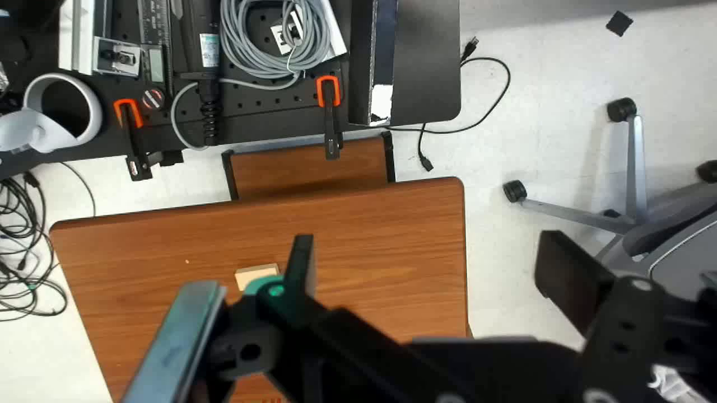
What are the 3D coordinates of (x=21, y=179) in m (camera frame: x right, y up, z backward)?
(-1.098, 0.076, -1.338)

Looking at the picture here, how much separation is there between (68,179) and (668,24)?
189.9 centimetres

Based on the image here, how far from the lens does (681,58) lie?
1.20 m

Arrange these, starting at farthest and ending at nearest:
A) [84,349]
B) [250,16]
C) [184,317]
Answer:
[84,349] > [250,16] > [184,317]

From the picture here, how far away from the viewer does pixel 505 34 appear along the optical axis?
3.912 ft

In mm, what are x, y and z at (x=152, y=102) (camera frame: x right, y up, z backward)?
(-265, 129, -528)

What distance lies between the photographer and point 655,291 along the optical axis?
0.11 m

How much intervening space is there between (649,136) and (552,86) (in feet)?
1.16

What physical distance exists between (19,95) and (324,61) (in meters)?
0.40

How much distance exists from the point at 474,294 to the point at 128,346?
3.713 feet

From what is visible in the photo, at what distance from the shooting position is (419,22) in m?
0.51

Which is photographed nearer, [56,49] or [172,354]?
[172,354]

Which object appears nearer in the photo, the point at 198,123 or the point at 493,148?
the point at 198,123

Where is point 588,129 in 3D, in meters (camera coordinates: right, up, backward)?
(0.716, 0.228, -1.282)

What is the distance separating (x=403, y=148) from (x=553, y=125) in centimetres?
46.9

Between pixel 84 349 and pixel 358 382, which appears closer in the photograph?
pixel 358 382

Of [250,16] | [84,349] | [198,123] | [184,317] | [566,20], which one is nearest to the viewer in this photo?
[184,317]

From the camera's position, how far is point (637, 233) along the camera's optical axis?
888 mm

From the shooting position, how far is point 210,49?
19.50 inches

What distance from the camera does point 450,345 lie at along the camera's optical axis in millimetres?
95

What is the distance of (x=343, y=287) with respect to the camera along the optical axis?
2.039 ft

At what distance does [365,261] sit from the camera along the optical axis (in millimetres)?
605

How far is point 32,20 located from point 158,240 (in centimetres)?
31.1
